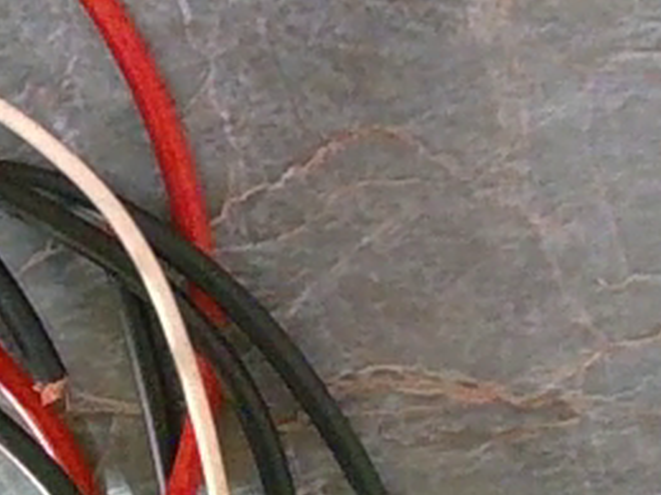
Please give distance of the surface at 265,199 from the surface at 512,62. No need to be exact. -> Approx. 1in.
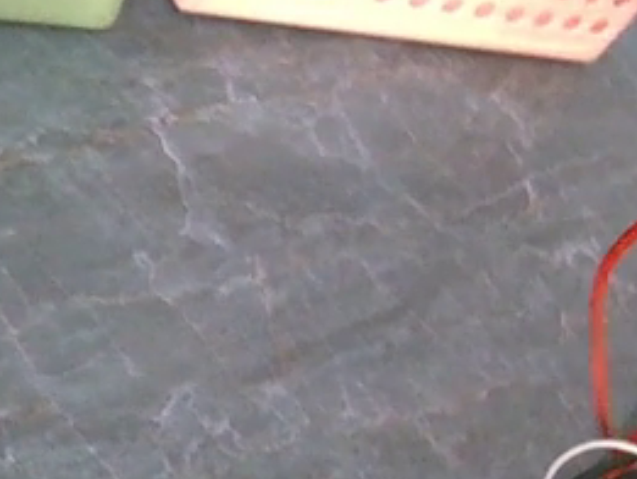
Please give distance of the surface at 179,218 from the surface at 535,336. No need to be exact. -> Approx. 5in.
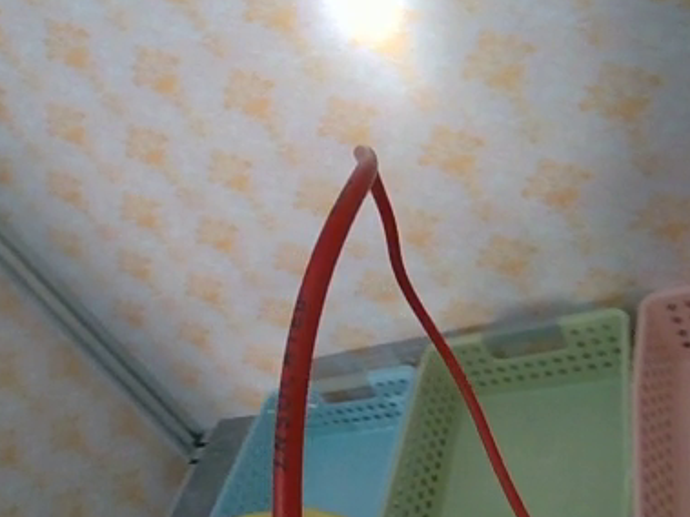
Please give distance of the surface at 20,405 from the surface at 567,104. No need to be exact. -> Approx. 28in.
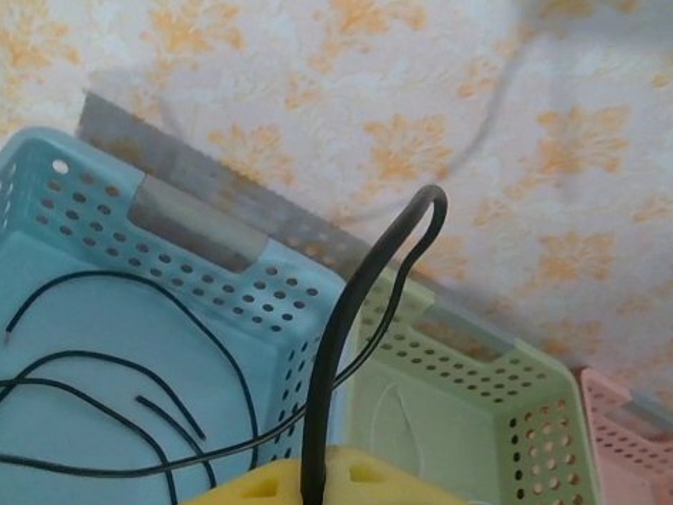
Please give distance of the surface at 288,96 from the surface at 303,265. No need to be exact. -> Approx. 4in.
